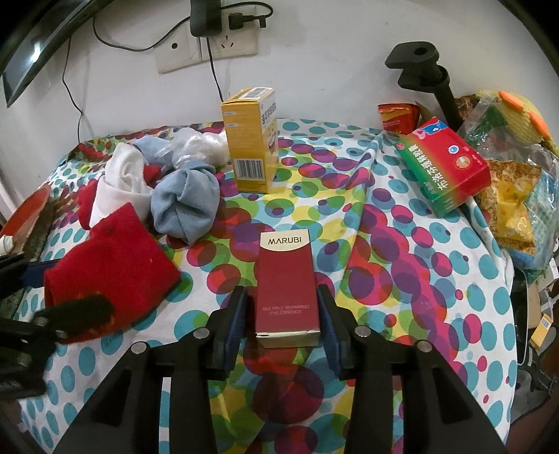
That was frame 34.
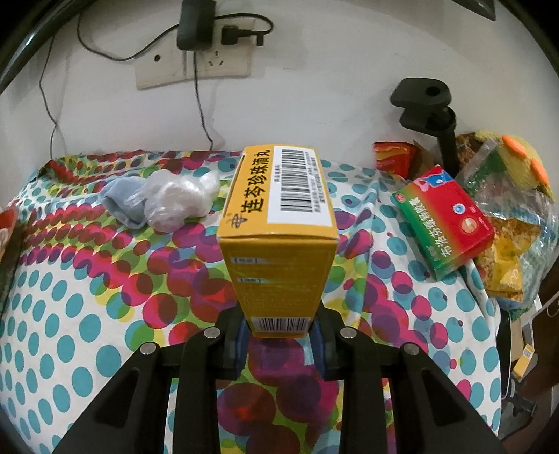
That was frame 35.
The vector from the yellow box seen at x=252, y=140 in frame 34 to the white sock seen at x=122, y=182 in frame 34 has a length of 10.4 centimeters.
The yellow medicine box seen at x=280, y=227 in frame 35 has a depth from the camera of 5.1 centimeters.
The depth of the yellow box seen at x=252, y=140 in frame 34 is 15.2 centimeters.
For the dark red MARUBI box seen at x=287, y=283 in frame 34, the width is 2.8 centimeters.
